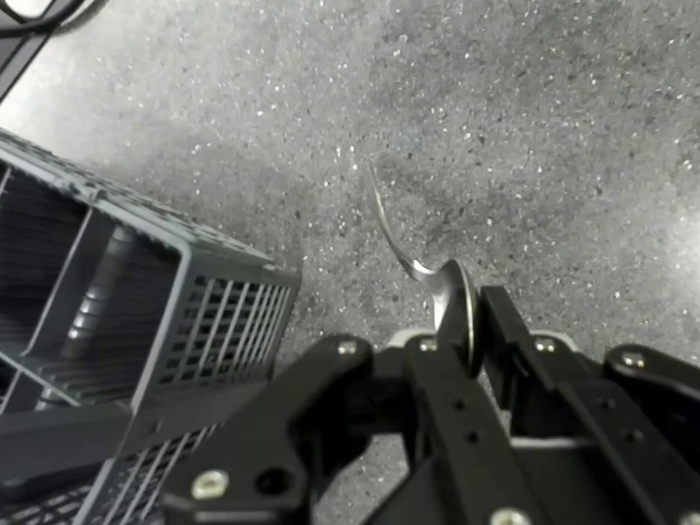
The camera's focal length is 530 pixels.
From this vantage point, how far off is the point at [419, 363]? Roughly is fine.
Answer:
12 cm
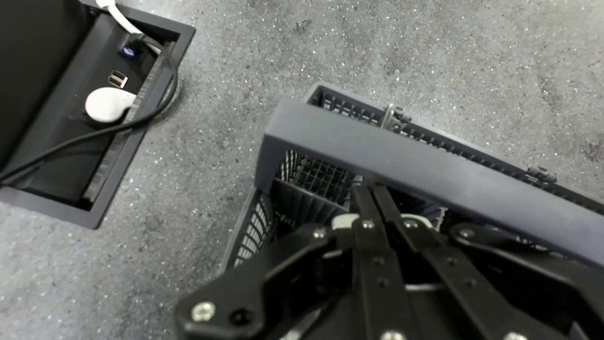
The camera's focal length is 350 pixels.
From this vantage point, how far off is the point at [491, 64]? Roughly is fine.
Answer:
40 cm
